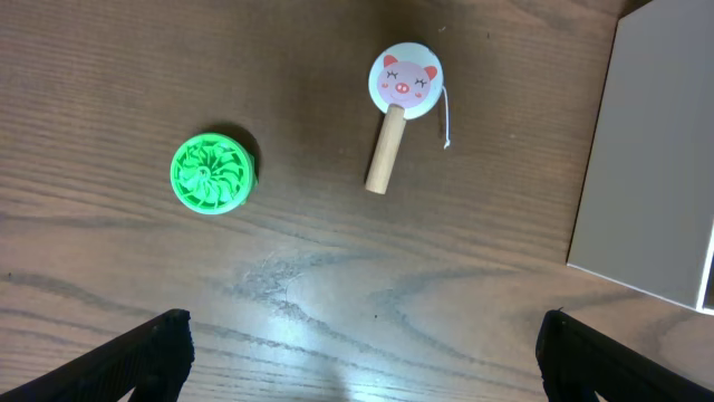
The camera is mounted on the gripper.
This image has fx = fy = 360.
Question: Spatially speaking, is the gripper on the right-hand side of the wooden handle?
1) Yes
2) No
Answer: 2) No

Question: Move the green toy, not the camera: which way, horizontally, gets it centred in the image?
1) right
2) left
Answer: 1) right

Question: In this image, should the gripper shift left or right to narrow the gap between itself and the white face disc?
1) right
2) left
Answer: 1) right

Question: Vertical direction only, in the image: which way is the white face disc from the green toy, up or down?
1) down
2) up
Answer: 2) up

Question: Would advancing the gripper 0.28 meters along its pointing direction leave the fingertips short of the point level with the white face disc?
1) Yes
2) No
Answer: 2) No

